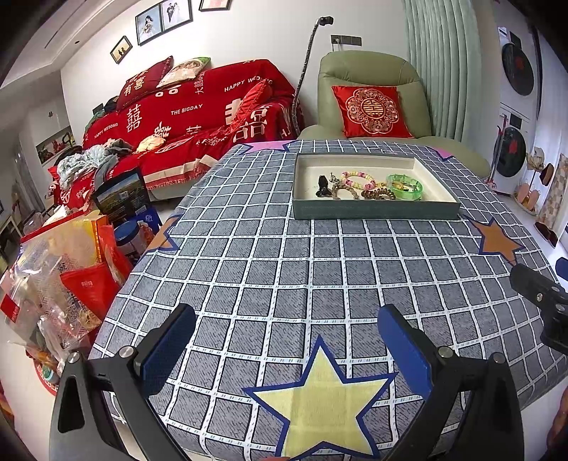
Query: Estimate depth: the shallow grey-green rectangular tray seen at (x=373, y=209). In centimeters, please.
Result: 30.8 centimeters
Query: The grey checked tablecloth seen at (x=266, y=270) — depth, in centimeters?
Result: 26.7 centimeters
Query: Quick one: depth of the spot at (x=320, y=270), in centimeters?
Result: 25.8 centimeters
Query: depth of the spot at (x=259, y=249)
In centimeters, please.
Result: 29.6 centimeters
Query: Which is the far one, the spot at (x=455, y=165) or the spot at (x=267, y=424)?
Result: The spot at (x=455, y=165)
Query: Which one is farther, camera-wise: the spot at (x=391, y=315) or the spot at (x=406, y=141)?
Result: The spot at (x=406, y=141)
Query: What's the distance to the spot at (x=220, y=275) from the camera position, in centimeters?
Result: 26.6 centimeters
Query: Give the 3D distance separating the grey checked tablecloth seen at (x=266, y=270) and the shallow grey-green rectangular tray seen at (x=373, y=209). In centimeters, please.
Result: 18.0 centimeters
